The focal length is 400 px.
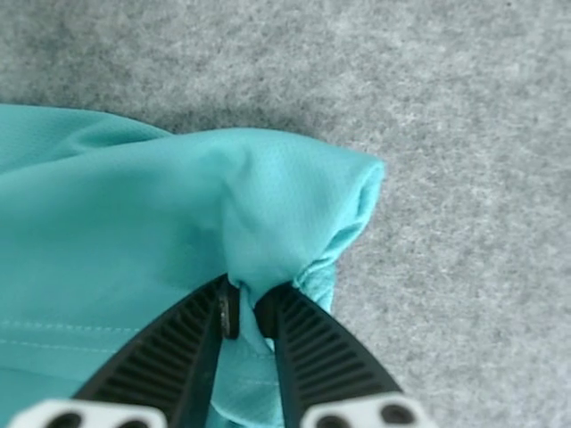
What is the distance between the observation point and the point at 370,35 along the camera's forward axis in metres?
0.128

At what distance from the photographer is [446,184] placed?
0.419ft

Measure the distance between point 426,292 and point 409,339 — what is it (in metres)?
0.015

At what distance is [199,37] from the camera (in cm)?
12.9

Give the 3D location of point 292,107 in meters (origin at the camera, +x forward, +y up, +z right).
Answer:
(0.129, 0.032, 0.004)

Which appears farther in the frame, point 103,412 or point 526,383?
point 526,383

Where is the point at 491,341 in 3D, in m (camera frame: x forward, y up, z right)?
(0.128, -0.042, 0.066)

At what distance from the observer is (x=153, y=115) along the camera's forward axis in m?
0.127

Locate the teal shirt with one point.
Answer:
[268,205]

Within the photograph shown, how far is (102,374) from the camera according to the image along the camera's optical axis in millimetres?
82

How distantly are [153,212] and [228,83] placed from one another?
4.7cm

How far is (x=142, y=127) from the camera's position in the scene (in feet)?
0.410

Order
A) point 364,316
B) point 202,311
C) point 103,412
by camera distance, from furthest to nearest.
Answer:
point 364,316 > point 202,311 > point 103,412

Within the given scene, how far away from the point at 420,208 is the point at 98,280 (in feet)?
0.335

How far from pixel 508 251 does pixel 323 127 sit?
7.0 cm

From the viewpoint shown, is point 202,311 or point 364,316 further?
point 364,316

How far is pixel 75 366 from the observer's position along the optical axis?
12.3 centimetres

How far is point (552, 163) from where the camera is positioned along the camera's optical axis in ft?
0.416
